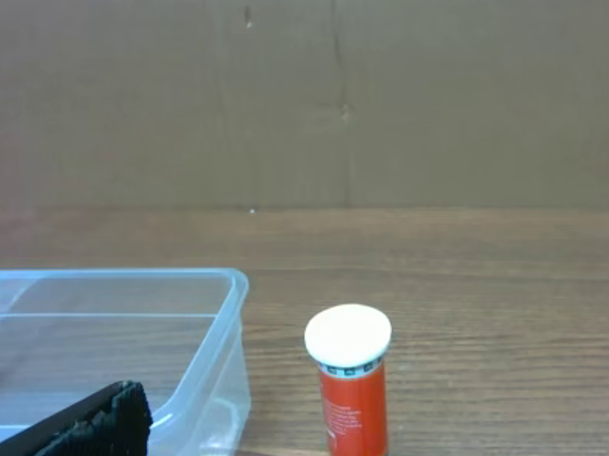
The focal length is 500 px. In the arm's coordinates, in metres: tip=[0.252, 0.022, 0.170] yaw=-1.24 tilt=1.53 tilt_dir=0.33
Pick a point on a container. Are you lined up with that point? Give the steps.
Container: at (55, 332)
Going straight down, the gripper lands: below the picture
Error right in the picture ≈ -0.237 m
Error up in the picture ≈ 0.212 m
Picture right, in the arm's axes = (cos(yaw), sin(yaw)) = (cos(-1.24), sin(-1.24)) = (0.325, -0.946)
Picture up, in the arm's axes = (-sin(yaw), cos(yaw)) = (0.946, 0.325)
Move = error right × picture right + error up × picture up = -0.237 × (0.325, -0.946) + 0.212 × (0.946, 0.325) = (0.124, 0.293) m
Goal = tip + move = (0.252, 0.022) + (0.124, 0.293) = (0.376, 0.315) m
Distance to move = √(0.124² + 0.293²) = 0.318 m
Lined up (within 0.02 m)? 0.318 ≥ 0.02, so no
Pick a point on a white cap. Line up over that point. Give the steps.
White cap: at (348, 331)
Going straight down, the gripper lands: below the picture
Error right in the picture ≈ -0.014 m
Error up in the picture ≈ 0.091 m
Picture right, in the arm's axes = (cos(yaw), sin(yaw)) = (cos(-1.24), sin(-1.24)) = (0.325, -0.946)
Picture up, in the arm's axes = (-sin(yaw), cos(yaw)) = (0.946, 0.325)
Move = error right × picture right + error up × picture up = -0.014 × (0.325, -0.946) + 0.091 × (0.946, 0.325) = (0.082, 0.043) m
Goal = tip + move = (0.252, 0.022) + (0.082, 0.043) = (0.334, 0.065) m
Distance to move = √(0.082² + 0.043²) = 0.093 m
Lined up already (within 0.02 m)? 0.093 ≥ 0.02, so no
